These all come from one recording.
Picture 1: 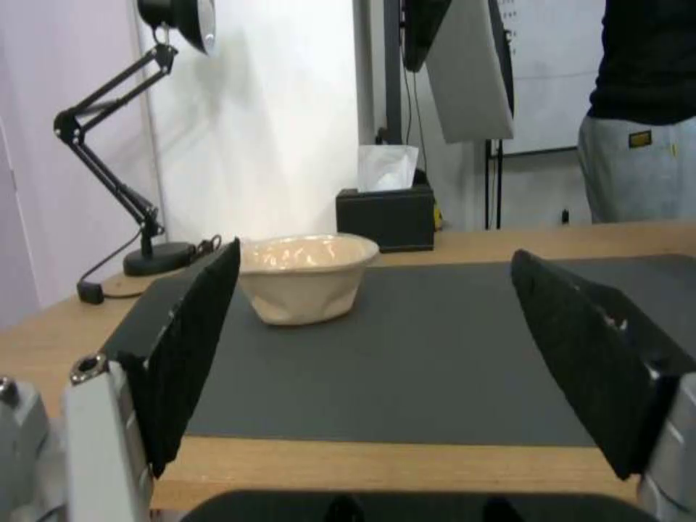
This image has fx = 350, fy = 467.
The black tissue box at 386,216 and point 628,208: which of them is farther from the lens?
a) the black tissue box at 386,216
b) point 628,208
b
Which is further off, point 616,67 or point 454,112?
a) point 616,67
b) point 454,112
b
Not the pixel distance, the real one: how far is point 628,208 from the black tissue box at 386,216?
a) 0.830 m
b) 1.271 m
a
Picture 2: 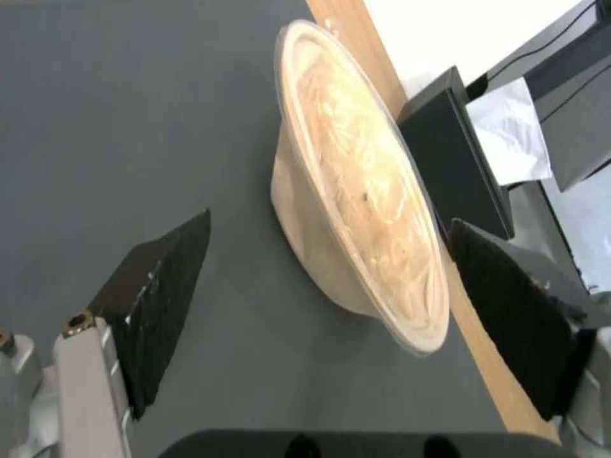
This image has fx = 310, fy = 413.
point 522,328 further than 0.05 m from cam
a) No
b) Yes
b
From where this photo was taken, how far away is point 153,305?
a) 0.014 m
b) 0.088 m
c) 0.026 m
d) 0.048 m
b
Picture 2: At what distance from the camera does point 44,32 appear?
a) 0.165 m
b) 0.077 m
a
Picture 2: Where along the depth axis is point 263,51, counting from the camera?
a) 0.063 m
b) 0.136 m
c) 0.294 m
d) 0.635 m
c
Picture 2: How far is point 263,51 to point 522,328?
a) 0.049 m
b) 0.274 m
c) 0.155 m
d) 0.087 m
b
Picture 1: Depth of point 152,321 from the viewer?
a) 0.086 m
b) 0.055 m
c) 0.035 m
a
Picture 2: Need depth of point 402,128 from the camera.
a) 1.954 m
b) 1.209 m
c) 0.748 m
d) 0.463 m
d
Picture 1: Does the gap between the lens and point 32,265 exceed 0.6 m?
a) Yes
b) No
a
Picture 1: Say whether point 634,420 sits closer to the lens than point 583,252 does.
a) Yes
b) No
a
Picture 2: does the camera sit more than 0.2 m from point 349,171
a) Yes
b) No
a
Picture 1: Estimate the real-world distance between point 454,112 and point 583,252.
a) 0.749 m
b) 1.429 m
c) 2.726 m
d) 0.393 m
b
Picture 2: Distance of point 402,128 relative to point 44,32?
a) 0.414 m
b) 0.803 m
a
